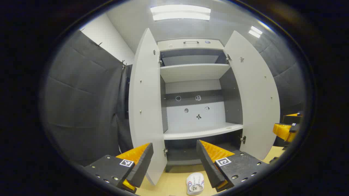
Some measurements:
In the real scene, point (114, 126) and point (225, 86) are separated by 46.4 inches, point to point.
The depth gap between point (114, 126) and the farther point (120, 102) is 4.5 inches.
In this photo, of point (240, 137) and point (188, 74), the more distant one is point (188, 74).
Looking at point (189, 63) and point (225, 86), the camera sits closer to point (225, 86).
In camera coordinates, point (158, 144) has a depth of 13.7 inches.
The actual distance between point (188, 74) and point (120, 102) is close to 31.6 inches.
